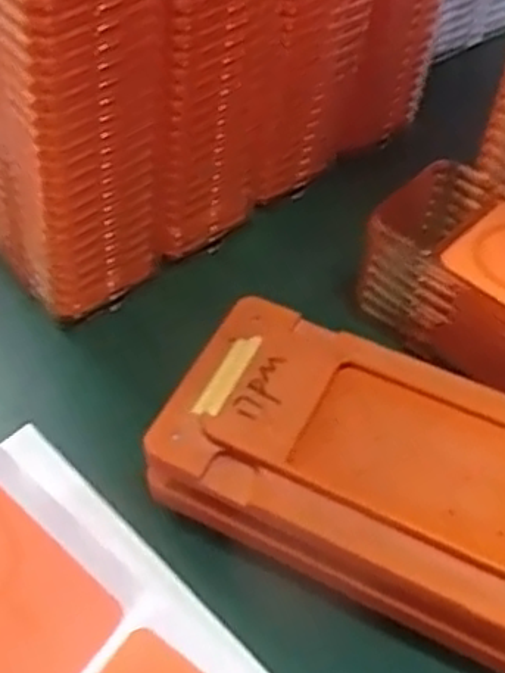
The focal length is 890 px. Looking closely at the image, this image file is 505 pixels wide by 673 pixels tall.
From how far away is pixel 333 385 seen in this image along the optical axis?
0.452 meters

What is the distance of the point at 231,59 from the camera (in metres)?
0.492

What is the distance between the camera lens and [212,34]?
46.7 cm

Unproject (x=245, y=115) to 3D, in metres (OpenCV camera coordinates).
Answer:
(-0.004, -0.135, 0.535)

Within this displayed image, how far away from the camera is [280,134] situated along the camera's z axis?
0.565 meters

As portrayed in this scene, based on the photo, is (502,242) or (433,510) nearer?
(433,510)

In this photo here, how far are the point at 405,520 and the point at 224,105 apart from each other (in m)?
0.255

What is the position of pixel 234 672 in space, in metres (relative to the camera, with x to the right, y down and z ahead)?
(-0.009, 0.156, 0.440)

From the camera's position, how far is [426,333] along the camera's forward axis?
0.494m

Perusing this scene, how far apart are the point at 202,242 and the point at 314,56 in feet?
0.473

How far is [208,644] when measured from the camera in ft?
1.466

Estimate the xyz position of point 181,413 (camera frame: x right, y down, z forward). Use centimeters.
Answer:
(-3.6, 3.8, 45.1)

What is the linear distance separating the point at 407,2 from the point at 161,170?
209 mm

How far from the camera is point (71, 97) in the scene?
16.79 inches

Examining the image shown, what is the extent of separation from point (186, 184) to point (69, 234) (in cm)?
8.3

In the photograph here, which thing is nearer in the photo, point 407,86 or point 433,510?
point 433,510

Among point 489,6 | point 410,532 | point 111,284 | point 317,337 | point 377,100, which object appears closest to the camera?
point 410,532

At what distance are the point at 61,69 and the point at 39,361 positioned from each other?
0.680ft

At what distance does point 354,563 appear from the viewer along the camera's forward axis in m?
0.421

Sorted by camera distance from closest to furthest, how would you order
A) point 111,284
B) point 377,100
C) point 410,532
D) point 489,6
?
point 410,532 < point 111,284 < point 377,100 < point 489,6

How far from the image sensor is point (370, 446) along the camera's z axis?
0.437 meters

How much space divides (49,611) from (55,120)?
9.39 inches
